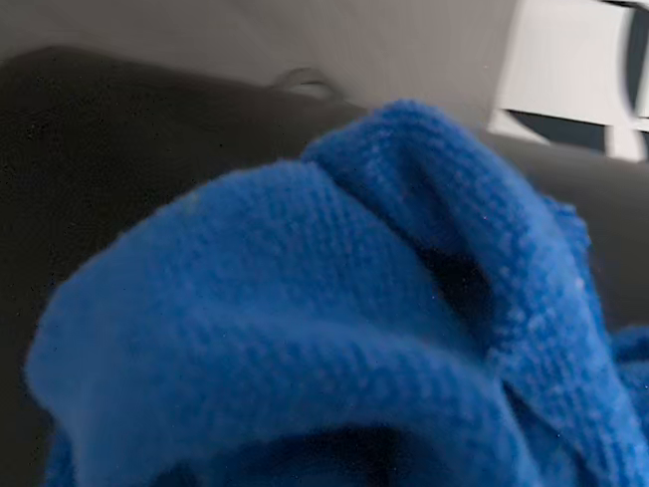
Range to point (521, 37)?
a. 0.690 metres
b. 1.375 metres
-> a. 0.690 metres
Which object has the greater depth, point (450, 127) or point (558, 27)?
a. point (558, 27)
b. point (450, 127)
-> a. point (558, 27)
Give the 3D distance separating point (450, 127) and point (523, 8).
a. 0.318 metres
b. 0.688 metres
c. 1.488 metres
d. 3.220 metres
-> b. 0.688 metres
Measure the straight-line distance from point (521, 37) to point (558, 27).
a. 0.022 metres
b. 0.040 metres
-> b. 0.040 metres
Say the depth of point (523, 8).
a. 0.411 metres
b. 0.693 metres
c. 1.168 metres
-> b. 0.693 metres
